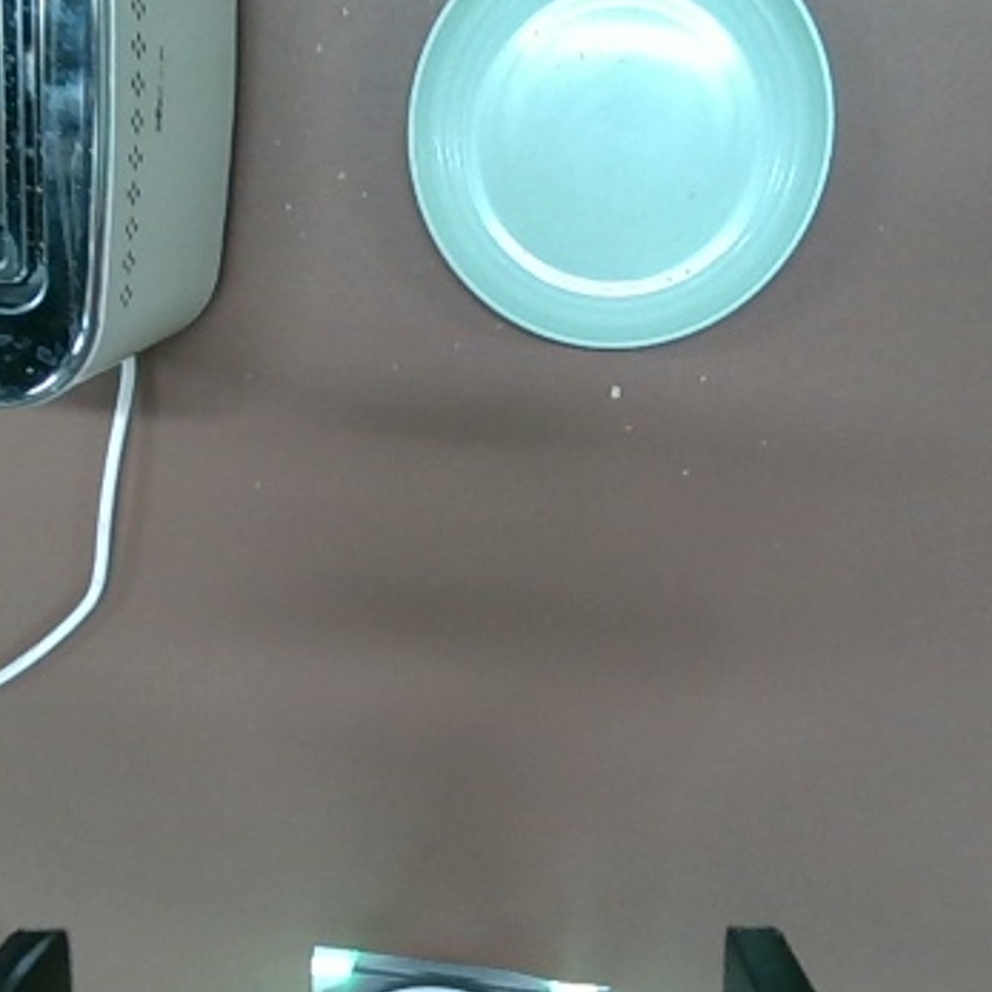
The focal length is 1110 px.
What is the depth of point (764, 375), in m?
0.575
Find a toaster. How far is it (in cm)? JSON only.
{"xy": [27, 241], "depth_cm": 39.7}
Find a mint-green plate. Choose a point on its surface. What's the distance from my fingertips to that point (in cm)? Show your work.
Where the fingertips would meet: at (403, 951), depth ≈ 16.4 cm
Mint-green plate: at (618, 132), depth ≈ 53.4 cm
Forward = object depth − fingertip depth = 53.4 − 16.4 = 37.0 cm
Right of the fingertips ≈ 8.1 cm
Down from the fingertips ≈ -25.5 cm
Total distance = √(forward² + right² + down²) = √(37.0² + 8.1² + (-25.5)²) = 45.7 cm
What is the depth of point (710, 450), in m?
0.591
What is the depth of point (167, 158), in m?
0.451
